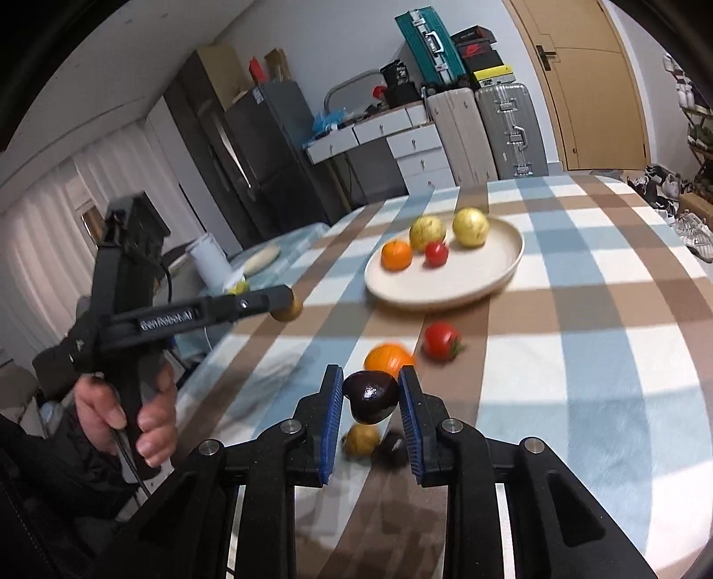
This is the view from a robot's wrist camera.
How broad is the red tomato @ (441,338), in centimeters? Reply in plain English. The span of the red tomato @ (441,338) from edge to edge is 3.4 cm.
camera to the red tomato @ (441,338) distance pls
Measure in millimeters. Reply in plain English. The range from the camera to the red tomato @ (441,338) is 215 mm.
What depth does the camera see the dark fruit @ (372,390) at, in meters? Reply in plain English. The z-distance from the camera to the dark fruit @ (372,390) is 0.111 m.
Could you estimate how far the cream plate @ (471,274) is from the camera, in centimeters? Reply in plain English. The distance between the lens and the cream plate @ (471,274) is 29.8 cm.
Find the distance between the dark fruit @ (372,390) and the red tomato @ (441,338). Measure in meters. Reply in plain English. The red tomato @ (441,338) lies at a distance from the dark fruit @ (372,390) of about 0.119 m.
